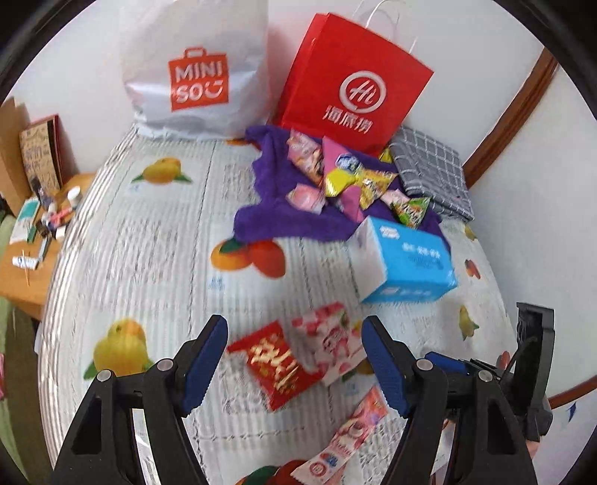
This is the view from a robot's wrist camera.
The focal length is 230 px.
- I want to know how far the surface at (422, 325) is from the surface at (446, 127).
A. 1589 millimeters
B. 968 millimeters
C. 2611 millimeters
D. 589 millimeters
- D
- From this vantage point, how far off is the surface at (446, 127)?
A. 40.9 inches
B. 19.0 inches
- B
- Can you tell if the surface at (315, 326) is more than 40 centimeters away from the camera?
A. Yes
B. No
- B
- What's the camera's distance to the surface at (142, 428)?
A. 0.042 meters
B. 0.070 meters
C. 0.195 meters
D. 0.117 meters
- D
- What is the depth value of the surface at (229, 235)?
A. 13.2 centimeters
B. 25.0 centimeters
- B
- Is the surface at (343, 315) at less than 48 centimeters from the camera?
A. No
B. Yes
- B
